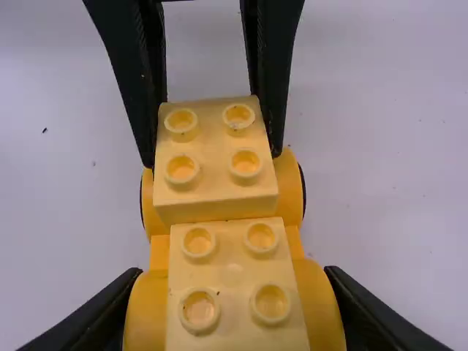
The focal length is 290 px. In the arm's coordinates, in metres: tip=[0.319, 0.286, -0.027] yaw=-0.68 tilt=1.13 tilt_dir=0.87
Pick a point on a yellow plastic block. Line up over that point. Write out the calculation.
Yellow plastic block: at (232, 295)
Spot straight below the gripper: (236, 284)
Offset right in the image ≈ -0.002 m
Offset up in the image ≈ -0.010 m
Image right, in the arm's axes = (cos(yaw), sin(yaw)) = (cos(-0.68), sin(-0.68)) = (0.778, -0.629)
Image up, in the arm's axes = (-sin(yaw), cos(yaw)) = (0.629, 0.778)
Move = offset right × image right + offset up × image up = -0.002 × (0.778, -0.629) + (-0.010) × (0.629, 0.778) = (-0.008, -0.007) m
New position = tip + move = (0.319, 0.286) + (-0.008, -0.007) = (0.311, 0.279) m
Distance to move = √((-0.008)² + (-0.007)²) = 0.011 m
Already lined up (within 0.02 m)? 0.011 < 0.02, so yes
